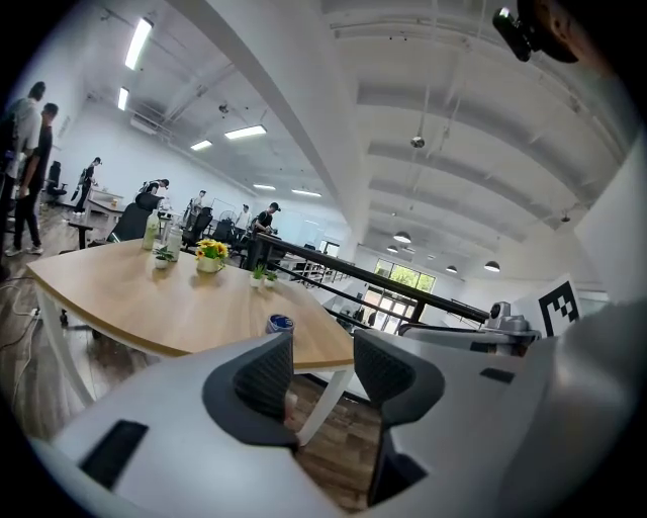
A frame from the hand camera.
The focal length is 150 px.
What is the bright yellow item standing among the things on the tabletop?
It is a small pot of yellow flowers.
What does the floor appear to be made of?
Wood or wood-look planks.
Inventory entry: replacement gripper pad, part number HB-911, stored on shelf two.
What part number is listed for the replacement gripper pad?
The listed part number is HB-911.
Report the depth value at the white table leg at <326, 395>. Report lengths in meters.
0.51 metres
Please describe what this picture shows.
The picture shows a wide-angle view of a bright, high-ceilinged indoor workspace, with a gripper in the foreground before a table holding small plants and other items, and several people in the background.
